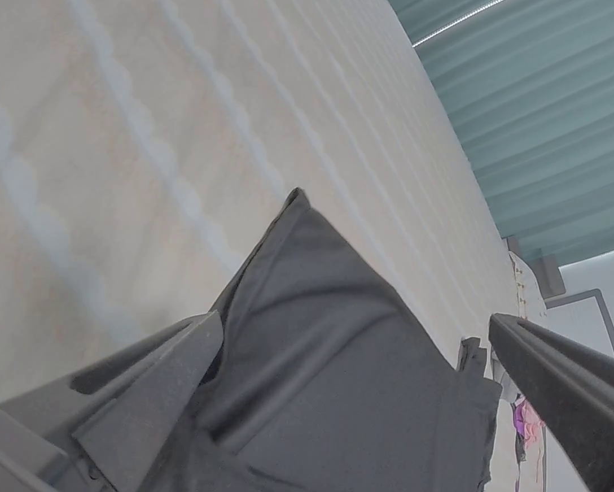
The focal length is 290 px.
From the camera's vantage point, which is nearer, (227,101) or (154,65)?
(154,65)

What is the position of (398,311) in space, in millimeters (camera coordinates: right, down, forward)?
(102, 78, 329)

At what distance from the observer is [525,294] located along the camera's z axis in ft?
3.82

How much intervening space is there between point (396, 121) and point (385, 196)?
0.738 ft

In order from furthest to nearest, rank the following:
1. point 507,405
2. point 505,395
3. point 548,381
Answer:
point 507,405 → point 505,395 → point 548,381

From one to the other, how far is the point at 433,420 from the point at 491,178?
1.57 m

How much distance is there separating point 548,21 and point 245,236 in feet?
5.57

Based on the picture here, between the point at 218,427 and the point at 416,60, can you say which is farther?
the point at 416,60

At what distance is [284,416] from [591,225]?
85.29 inches

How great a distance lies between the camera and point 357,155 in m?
0.36

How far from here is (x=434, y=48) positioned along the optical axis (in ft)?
3.85

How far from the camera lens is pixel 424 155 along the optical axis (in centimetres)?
60.6

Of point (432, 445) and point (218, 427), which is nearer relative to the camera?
point (218, 427)

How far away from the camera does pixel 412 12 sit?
1.12 metres

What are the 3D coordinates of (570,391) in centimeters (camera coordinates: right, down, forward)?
(5.8, 3.8, 5.0)

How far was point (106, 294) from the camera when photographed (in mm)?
139

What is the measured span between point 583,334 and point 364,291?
5.714 feet

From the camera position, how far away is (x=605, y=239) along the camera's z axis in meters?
1.36

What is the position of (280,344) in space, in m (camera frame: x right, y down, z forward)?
(-0.019, 0.067, 0.202)

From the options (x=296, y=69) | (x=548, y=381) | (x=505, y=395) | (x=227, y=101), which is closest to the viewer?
(x=548, y=381)

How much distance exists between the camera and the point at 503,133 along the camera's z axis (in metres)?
1.28

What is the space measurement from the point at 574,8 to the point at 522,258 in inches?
62.44

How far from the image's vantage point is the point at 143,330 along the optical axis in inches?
5.88
